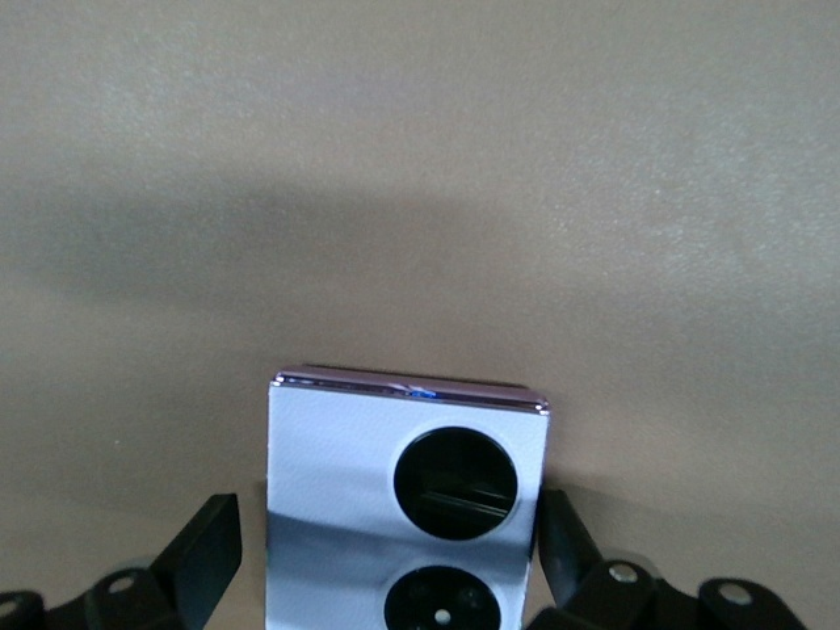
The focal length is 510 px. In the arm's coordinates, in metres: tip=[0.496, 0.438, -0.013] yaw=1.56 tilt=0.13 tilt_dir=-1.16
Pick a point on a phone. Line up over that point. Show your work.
Phone: pixel (403, 475)
Where the gripper would land: (389, 502)
Error right in the image ≈ 0.009 m
Error up in the image ≈ 0.024 m
Image right, in the arm's axes = (cos(yaw), sin(yaw)) = (cos(1.56), sin(1.56)) = (0.011, 1.000)
Image up, in the arm's axes = (-sin(yaw), cos(yaw)) = (-1.000, 0.011)
Move = error right · image right + error up · image up = 0.009 · (0.011, 1.000) + 0.024 · (-1.000, 0.011) = (-0.024, 0.009) m
Goal = tip + move = (0.496, 0.438) + (-0.024, 0.009) = (0.472, 0.447) m
Distance to move = √((-0.024)² + 0.009²) = 0.026 m
Lined up before the move (within 0.02 m)? 0.026 ≥ 0.02, so no
